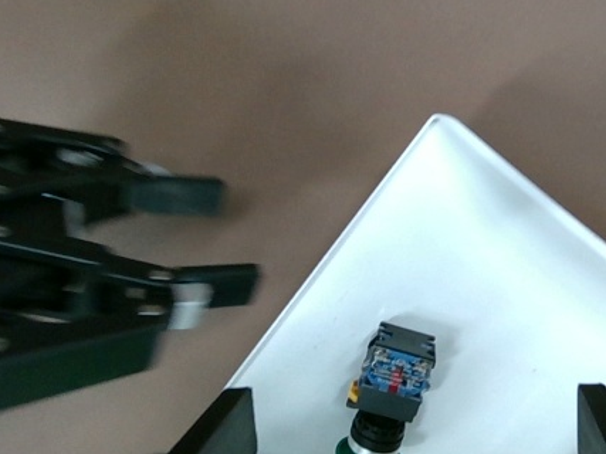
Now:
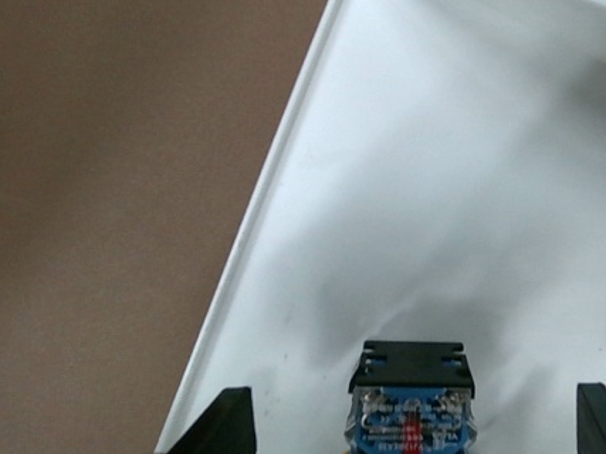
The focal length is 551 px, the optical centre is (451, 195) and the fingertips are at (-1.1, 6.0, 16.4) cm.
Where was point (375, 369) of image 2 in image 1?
[385, 338]
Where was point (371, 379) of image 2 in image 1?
[382, 343]
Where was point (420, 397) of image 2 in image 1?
[406, 359]
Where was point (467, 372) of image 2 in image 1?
[433, 353]
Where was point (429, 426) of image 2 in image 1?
[406, 375]
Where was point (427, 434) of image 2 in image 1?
[404, 380]
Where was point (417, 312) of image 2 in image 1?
[414, 314]
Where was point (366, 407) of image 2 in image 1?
[376, 357]
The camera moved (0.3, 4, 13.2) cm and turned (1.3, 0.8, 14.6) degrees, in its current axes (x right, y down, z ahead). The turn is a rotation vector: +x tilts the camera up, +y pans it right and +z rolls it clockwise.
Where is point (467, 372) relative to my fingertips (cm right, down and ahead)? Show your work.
In image 1: (433, 353)
Lens distortion: small
Without the rotation = (433, 353) rotated by (-1.3, -0.8, -14.6) degrees = (468, 367)
Disparity in y = 367 - 372 = -5 px, too small to triangulate
Depth by eye ≈ 17.5 cm
Right of the camera = (x - centre x) · depth / focal length = (467 - 451) · 17.5 / 551 = 0.5 cm
Down from the camera = (y - centre y) · depth / focal length = (372 - 195) · 17.5 / 551 = 5.6 cm
Offset = (right, down, depth) - fingertips = (0.5, 5.6, 17.5) - (-1.1, 6.0, 16.4) = (1.6, -0.4, 1.1) cm
Between the fingers? maybe
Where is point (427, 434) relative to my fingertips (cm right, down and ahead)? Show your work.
In image 1: (404, 380)
Lens distortion: small
Without the rotation = (404, 380) rotated by (-1.3, -0.8, -14.6) degrees = (446, 401)
Disparity in y = 401 - 434 = -33 px
Pixels from centre = 401 - 195 = 206 px
Depth = (focal length · move down - pixels from centre · move ahead) / disparity = (551 · 4 - 206 · 13.2) / (-33) = (2204 - 2719.2) / (-33) = -515.2 / (-33) = 15.6 cm
Right of the camera = (x - centre x) · depth / focal length = (427 - 451) · 15.6 / 551 = -0.7 cm
Down from the camera = (y - centre y) · depth / focal length = (434 - 195) · 15.6 / 551 = 6.8 cm
Offset = (right, down, depth) - fingertips = (-0.7, 6.8, 15.6) - (-1.1, 6.0, 16.4) = (0.4, 0.8, -0.8) cm
Between the fingers? yes
